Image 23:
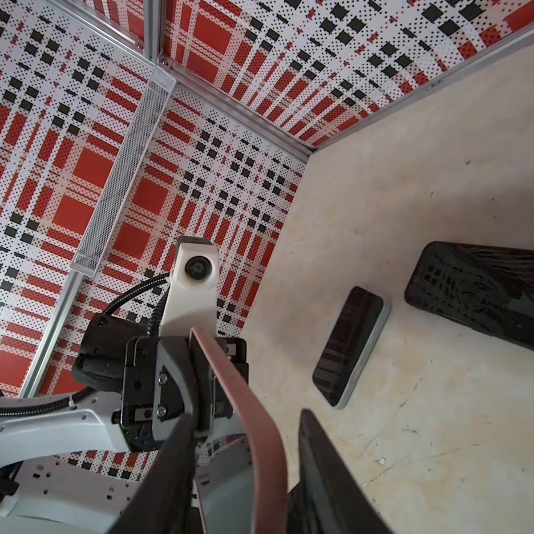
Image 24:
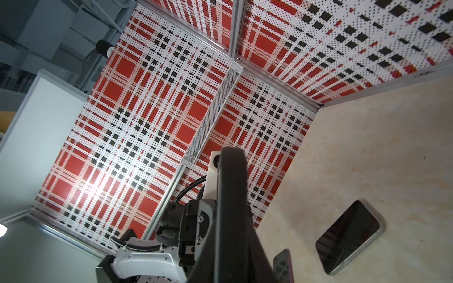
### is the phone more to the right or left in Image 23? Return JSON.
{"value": "right"}

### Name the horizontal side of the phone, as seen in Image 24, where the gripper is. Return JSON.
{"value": "left"}

